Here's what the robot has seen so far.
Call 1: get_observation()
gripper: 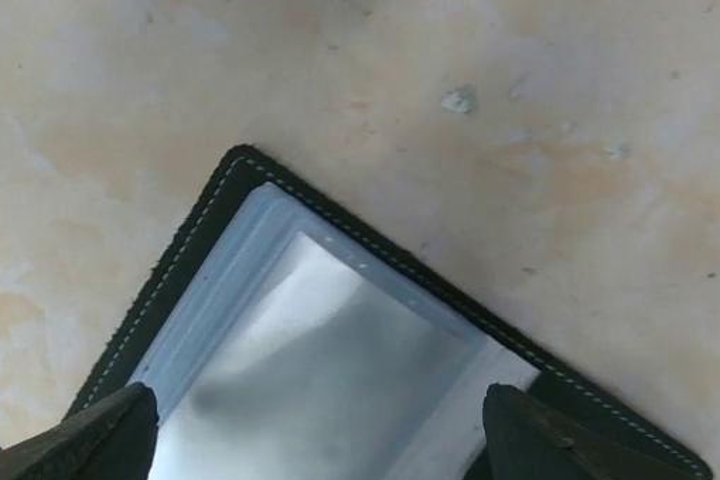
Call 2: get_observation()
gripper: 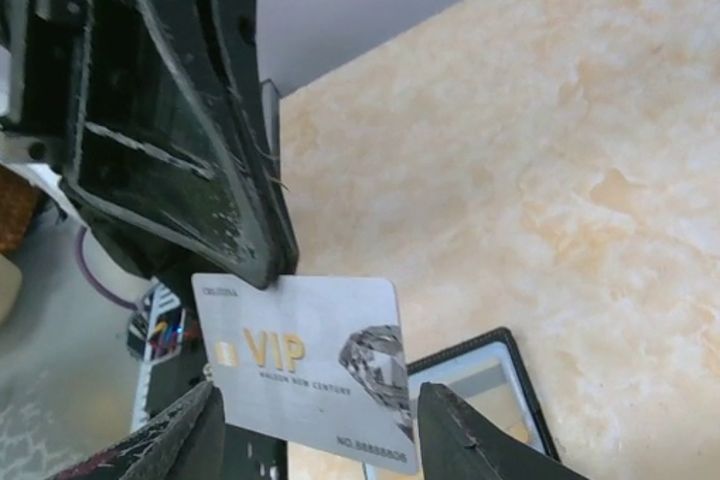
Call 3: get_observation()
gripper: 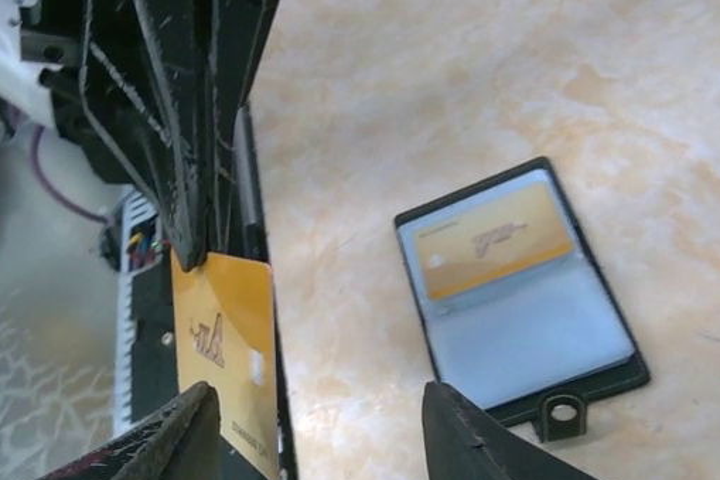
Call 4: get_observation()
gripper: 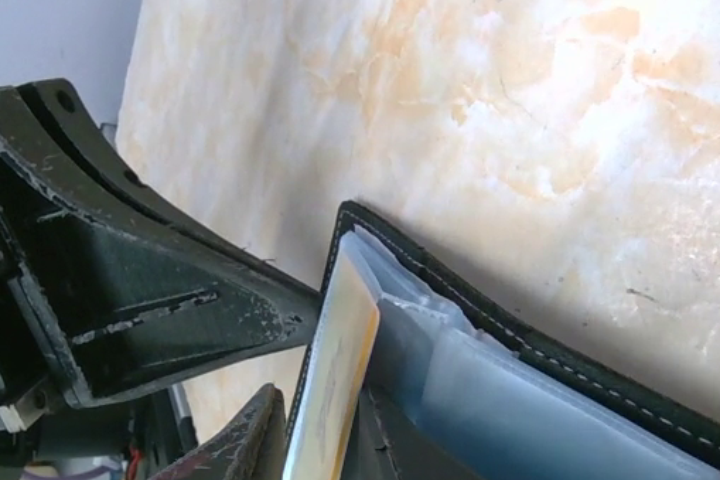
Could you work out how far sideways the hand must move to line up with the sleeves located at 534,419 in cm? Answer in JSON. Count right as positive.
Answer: {"right_cm": 4}
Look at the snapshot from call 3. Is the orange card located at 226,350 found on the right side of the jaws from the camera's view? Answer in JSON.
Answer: {"estimate": false}
